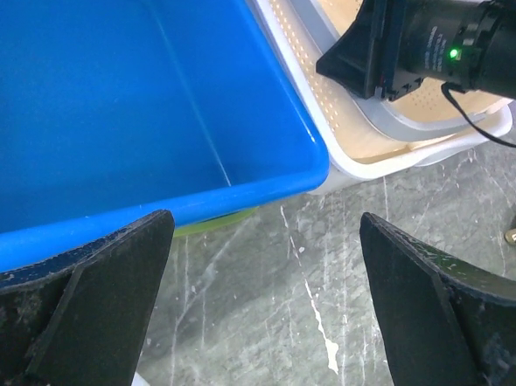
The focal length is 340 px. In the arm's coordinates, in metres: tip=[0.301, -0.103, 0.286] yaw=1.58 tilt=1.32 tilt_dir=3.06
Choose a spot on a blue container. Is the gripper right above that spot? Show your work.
Blue container: at (149, 98)
Going straight down, the gripper lands at: (197, 292)
Offset right in the picture: about -0.086 m
Offset up in the picture: about 0.205 m
Picture right, in the arm's axes = (cos(yaw), sin(yaw)) = (cos(1.58), sin(1.58)) = (-0.009, 1.000)
Picture up, in the arm's axes = (-sin(yaw), cos(yaw)) = (-1.000, -0.009)
Move = offset right * picture right + offset up * picture up = -0.086 * (-0.009, 1.000) + 0.205 * (-1.000, -0.009) = (-0.204, -0.088) m
New position = tip + move = (0.301, -0.103) + (-0.204, -0.088) = (0.097, -0.191) m
Length of the move = sqrt((-0.204)^2 + (-0.088)^2) = 0.222 m
Lined up (within 0.02 m)? 0.222 >= 0.02, so no
